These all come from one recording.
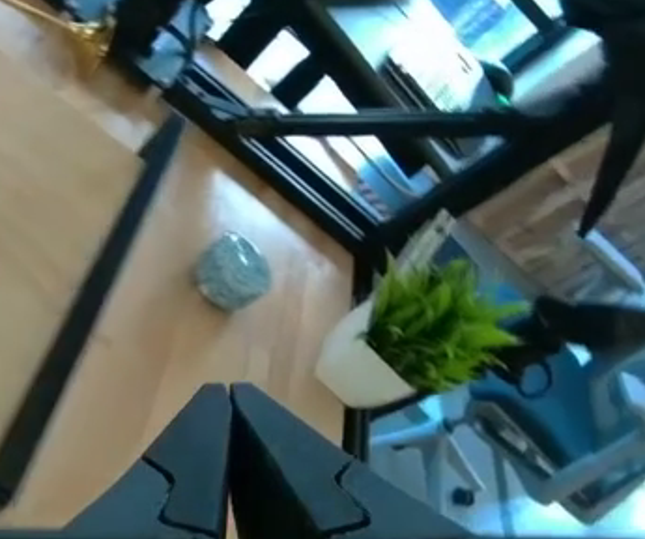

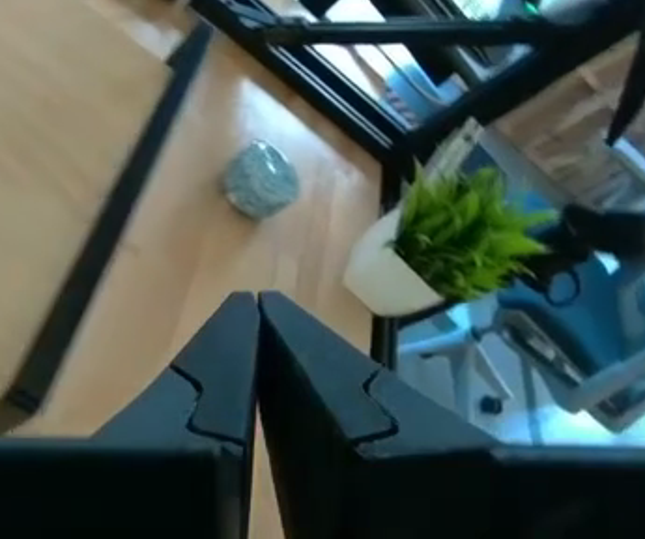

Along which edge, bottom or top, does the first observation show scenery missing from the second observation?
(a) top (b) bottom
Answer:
(a) top
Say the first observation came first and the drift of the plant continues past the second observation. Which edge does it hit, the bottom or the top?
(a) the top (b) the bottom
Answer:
(a) the top
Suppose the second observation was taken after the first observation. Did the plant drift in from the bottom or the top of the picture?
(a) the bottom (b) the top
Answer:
(a) the bottom
